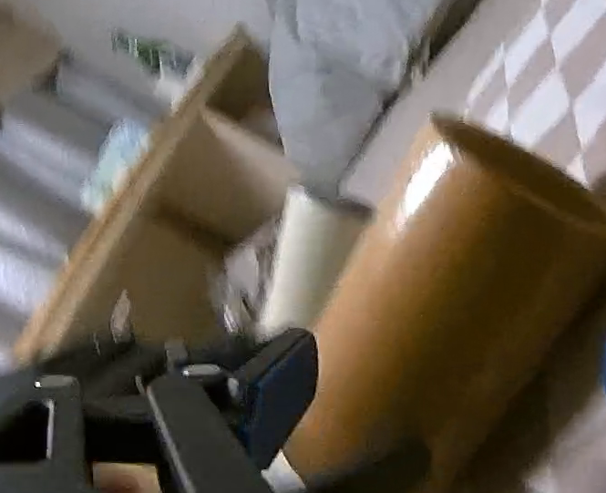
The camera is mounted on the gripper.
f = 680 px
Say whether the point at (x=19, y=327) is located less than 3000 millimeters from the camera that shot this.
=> yes
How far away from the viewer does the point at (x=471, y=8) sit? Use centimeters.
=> 93.6 centimeters
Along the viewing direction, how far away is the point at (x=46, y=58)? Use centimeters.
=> 160.2 centimeters
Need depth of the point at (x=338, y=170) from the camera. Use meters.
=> 1.127 meters
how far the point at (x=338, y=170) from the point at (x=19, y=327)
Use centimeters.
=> 64.8 centimeters
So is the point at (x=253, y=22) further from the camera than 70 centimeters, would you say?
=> yes
